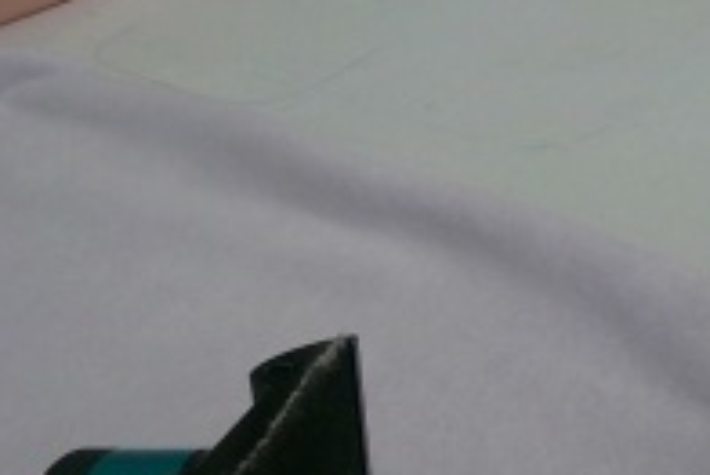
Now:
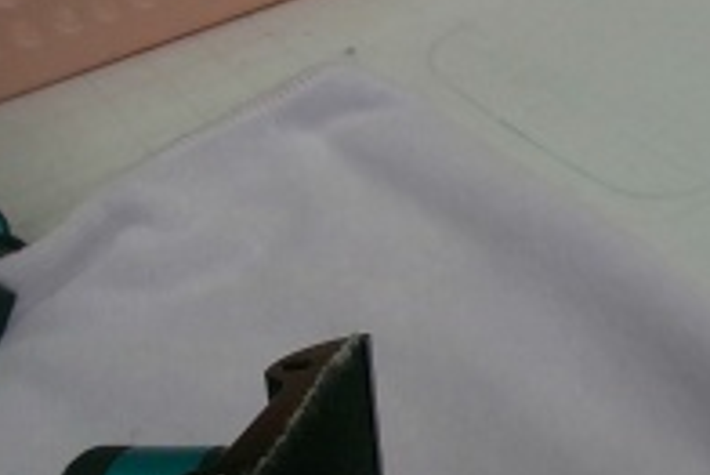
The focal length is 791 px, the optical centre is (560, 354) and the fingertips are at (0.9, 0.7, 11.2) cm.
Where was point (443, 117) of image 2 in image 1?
[104, 80]
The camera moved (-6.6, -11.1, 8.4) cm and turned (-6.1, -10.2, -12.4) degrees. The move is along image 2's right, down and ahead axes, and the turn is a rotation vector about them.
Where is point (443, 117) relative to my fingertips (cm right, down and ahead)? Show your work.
In image 1: (104, 80)
Lens distortion: small
Corrected for the turn = (104, 80) rotated by (6.1, 10.2, 12.4) degrees = (332, -69)
Parallax in y = -69 − 117 = -186 px
Pixels from centre = -69 − 354 = -423 px
Depth = (focal length × move down − pixels from centre × move ahead) / parallax = (791 × (-11.1) − (-423) × 8.4) / (-186) = (-8780.1 − (-3553.2)) / (-186) = -5226.9 / (-186) = 28.1 cm
Right of the camera = (x − centre x) × depth / focal length = (443 − 560) × 28.1 / 791 = -4.2 cm
Down from the camera = (y − centre y) × depth / focal length = (117 − 354) × 28.1 / 791 = -8.4 cm
From the fingertips = (right, down, depth) − fingertips = (-4.2, -8.4, 28.1) − (0.9, 0.7, 11.2) = (-5.1, -9.1, 16.9) cm
Would the fingertips close on that exact spot? no
